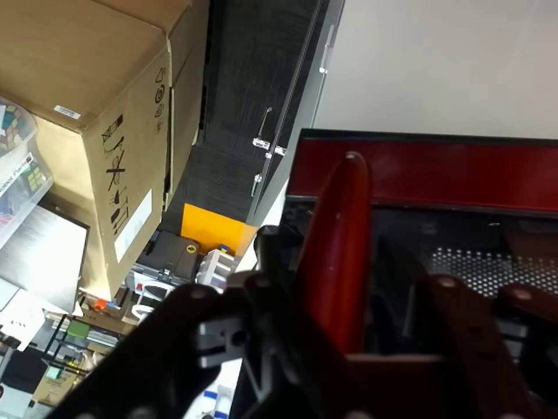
How far from pixel <167, 195> is the handle located at <340, 273>? Use mm. No need to be exact. Don't use digits.
Answer:
one thousand four hundred twelve millimetres
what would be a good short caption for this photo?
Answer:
gripper view of a cluttered workspace
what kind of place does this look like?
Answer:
a cluttered workshop or lab
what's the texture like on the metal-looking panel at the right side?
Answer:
it's covered in rows of small round holes.
